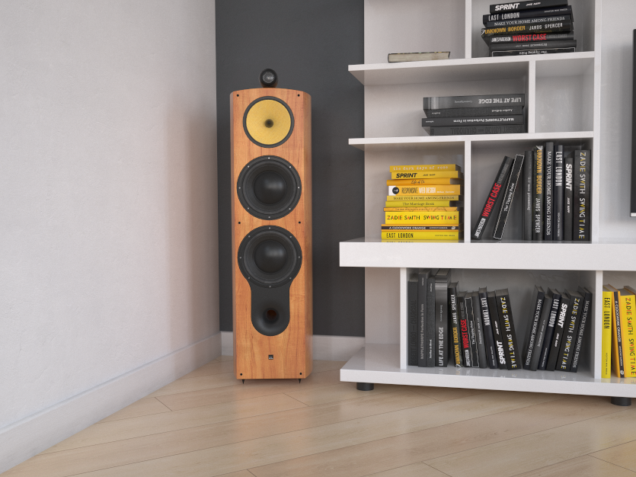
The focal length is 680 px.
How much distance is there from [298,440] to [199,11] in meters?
1.71

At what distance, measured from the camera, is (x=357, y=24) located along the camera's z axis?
2637 mm

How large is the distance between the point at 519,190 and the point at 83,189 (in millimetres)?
1519

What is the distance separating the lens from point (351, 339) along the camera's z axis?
2.68m

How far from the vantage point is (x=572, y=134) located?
7.06 feet

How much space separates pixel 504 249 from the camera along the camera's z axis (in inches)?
81.8

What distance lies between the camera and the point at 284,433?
6.02 ft

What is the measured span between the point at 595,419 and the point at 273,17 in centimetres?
189

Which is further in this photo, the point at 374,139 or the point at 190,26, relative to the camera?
the point at 190,26

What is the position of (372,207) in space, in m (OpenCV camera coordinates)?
(0.21, -0.12, 2.63)

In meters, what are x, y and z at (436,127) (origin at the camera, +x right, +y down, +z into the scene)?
(0.40, -0.38, 2.30)

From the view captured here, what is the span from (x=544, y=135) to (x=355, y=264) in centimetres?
74

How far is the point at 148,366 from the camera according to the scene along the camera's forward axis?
224cm

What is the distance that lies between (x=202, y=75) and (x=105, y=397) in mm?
1310

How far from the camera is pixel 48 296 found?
1.76 metres

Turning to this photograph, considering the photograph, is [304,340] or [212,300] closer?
[304,340]

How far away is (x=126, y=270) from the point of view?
2128mm

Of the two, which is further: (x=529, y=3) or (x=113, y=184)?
(x=529, y=3)

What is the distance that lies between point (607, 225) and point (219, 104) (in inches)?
62.2

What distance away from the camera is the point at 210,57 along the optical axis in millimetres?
2740

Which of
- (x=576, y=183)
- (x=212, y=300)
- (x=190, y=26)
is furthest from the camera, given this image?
(x=212, y=300)

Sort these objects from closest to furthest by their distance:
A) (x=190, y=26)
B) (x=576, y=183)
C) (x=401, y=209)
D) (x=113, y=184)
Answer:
(x=113, y=184)
(x=576, y=183)
(x=401, y=209)
(x=190, y=26)

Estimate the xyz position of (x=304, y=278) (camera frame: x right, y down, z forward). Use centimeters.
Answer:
(-5, 14, 231)
